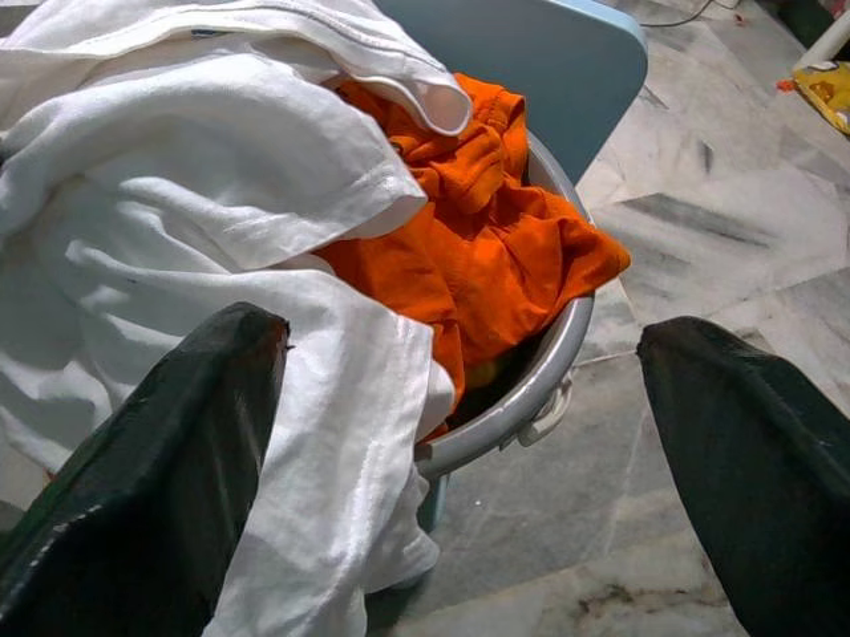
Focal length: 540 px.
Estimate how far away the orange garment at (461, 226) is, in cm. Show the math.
Real span ≈ 17.1 cm
Edge pixels: (344, 83), (543, 325)
Span in pixels = √((543 - 344)² + (325 - 83)²) = 313 px
Distance = focal length × real span / span in pixels = 540 × 17.1 / 313 = 29.5 cm
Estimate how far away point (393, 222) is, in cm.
24.1
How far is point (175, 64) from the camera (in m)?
0.207
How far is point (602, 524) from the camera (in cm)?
80.1
